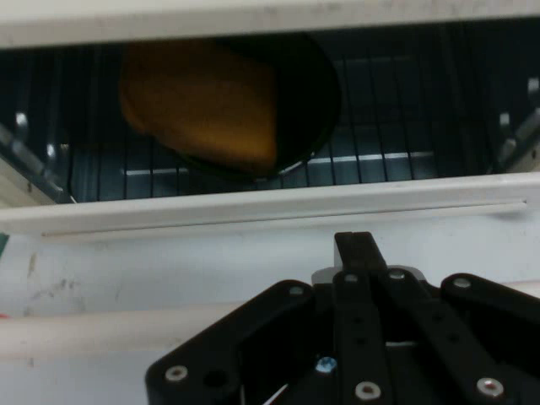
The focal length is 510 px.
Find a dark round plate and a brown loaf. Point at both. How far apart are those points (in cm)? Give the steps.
Dark round plate: pixel (308, 84), depth ≈ 44.9 cm
Brown loaf: pixel (203, 97), depth ≈ 41.7 cm
Offset across the image ≈ 8.9 cm
Depth offset = 44.9 - 41.7 = 3.2 cm
Distance = √(offset across the image² + depth offset²) = √(8.9² + 3.2²) = 9.5 cm
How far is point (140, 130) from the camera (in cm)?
39.0
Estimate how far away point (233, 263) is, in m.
0.497
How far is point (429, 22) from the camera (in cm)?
21.3
